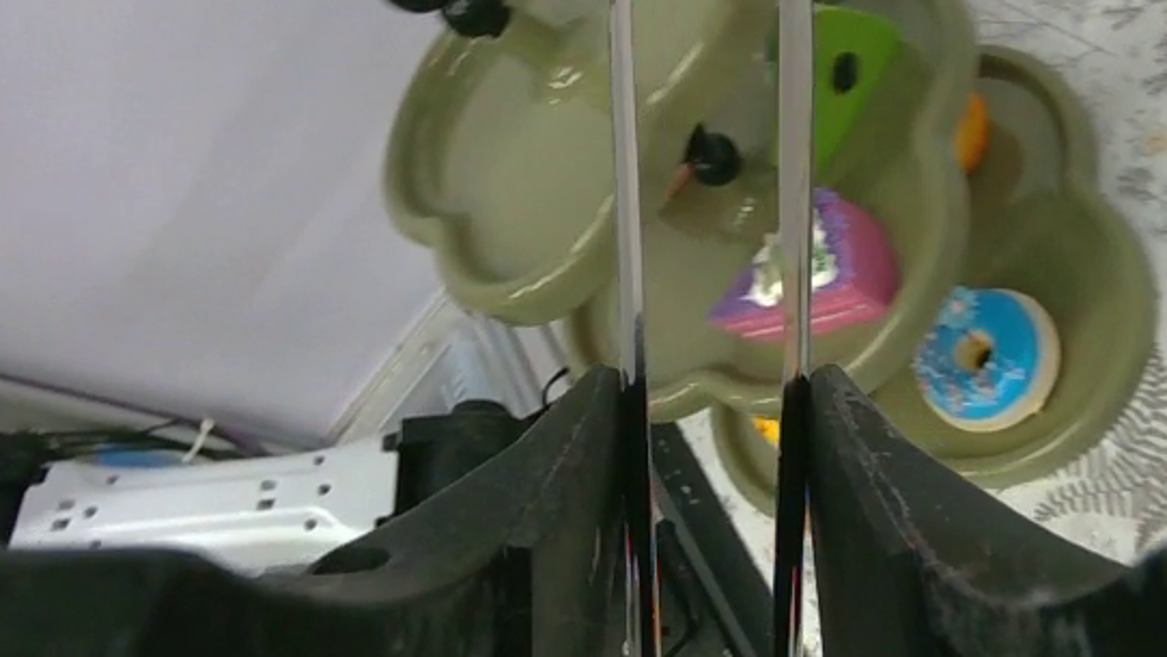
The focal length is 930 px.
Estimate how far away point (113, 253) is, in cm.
66.6
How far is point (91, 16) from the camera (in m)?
0.571
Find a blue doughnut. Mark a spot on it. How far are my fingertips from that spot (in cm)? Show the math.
Where the fingertips would meet: pixel (716, 382), depth ≈ 14.9 cm
Blue doughnut: pixel (989, 358), depth ≈ 44.0 cm
Ahead = object depth − fingertip depth = 44.0 − 14.9 = 29.1 cm
Right of the fingertips ≈ 12.7 cm
Down from the fingertips ≈ 2.5 cm
Total distance = √(ahead² + right² + down²) = √(29.1² + 12.7² + 2.5²) = 31.8 cm
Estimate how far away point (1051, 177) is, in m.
0.474
